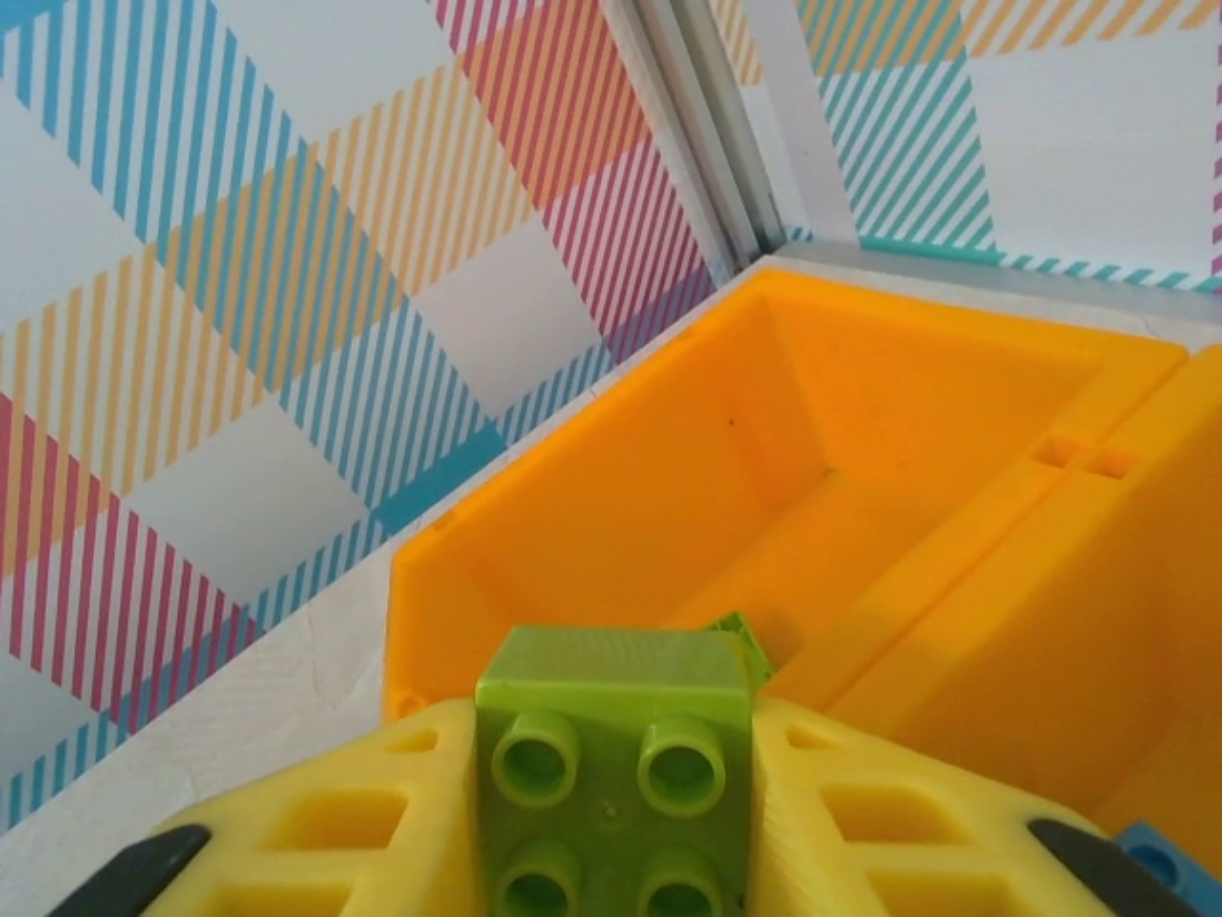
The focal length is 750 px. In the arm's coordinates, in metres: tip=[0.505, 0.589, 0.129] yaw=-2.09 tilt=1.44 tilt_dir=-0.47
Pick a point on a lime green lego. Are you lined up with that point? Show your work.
Lime green lego: pixel (611, 757)
Going straight down, the gripper lands at: (614, 744)
Gap right in the picture ~ 0.002 m
Gap up in the picture ~ -0.005 m
Picture right, in the arm's axes = (cos(yaw), sin(yaw)) = (cos(-2.09), sin(-2.09)) = (-0.496, -0.868)
Picture up, in the arm's axes = (-sin(yaw), cos(yaw)) = (0.868, -0.496)
Move = gap right * picture right + gap up * picture up = 0.002 * (-0.496, -0.868) + (-0.005) * (0.868, -0.496) = (-0.005, 0.001) m
Target = tip + move = (0.505, 0.589) + (-0.005, 0.001) = (0.500, 0.590) m
Distance to move = sqrt((-0.005)**2 + 0.001**2) = 0.005 m
Lined up (within 0.02 m)? 0.005 < 0.02, so yes
